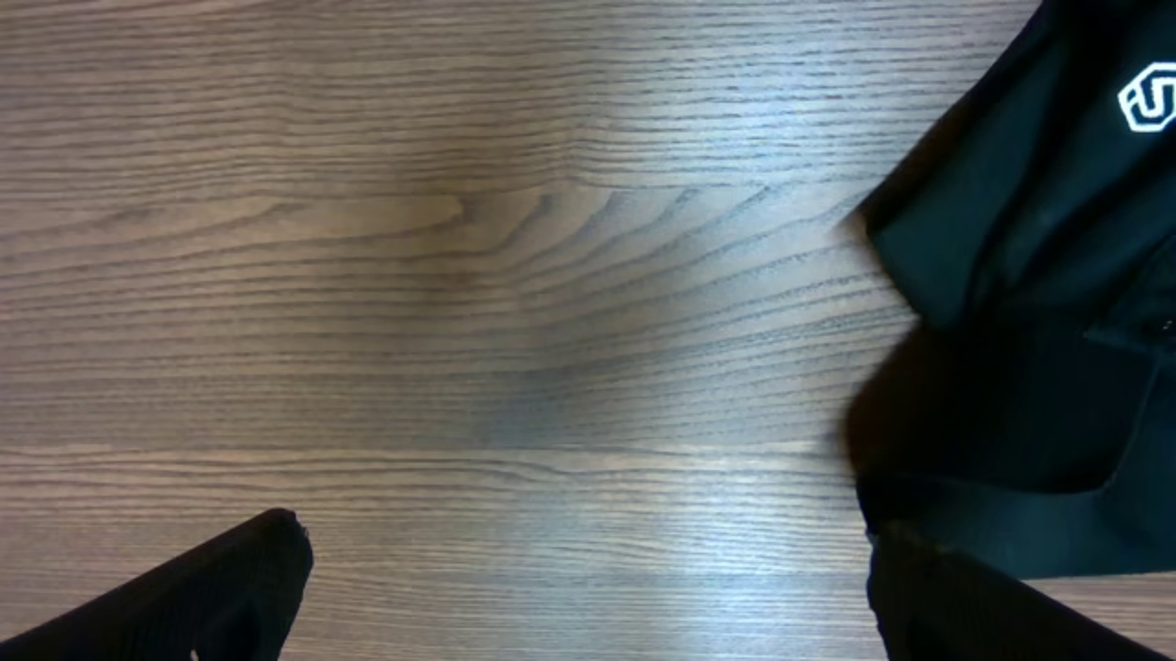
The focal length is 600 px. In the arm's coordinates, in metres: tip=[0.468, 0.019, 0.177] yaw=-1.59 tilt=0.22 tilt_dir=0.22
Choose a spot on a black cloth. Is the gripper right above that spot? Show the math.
Black cloth: at (1022, 239)
Where the gripper would land: (608, 311)
Gap right in the image ~ 0.170 m
Gap up in the image ~ 0.036 m
Image right, in the arm's axes = (cos(yaw), sin(yaw)) = (cos(-1.59), sin(-1.59)) = (-0.019, -1.000)
Image up, in the arm's axes = (-sin(yaw), cos(yaw)) = (1.000, -0.019)
Move = gap right * image right + gap up * image up = 0.170 * (-0.019, -1.000) + 0.036 * (1.000, -0.019) = (0.033, -0.171) m
New position = tip + move = (0.468, 0.019) + (0.033, -0.171) = (0.501, -0.152) m
Distance to move = sqrt(0.033**2 + (-0.171)**2) = 0.174 m
Lined up (within 0.02 m)? 0.174 >= 0.02, so no
